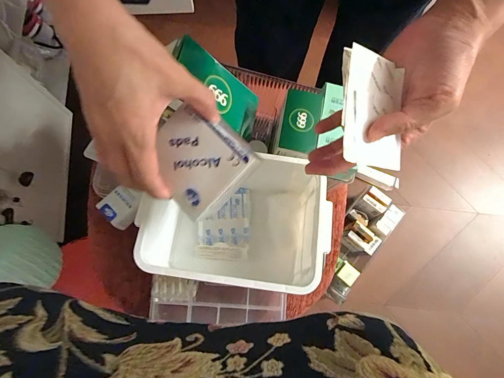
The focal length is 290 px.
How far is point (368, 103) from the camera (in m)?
0.23
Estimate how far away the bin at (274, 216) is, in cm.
39.5
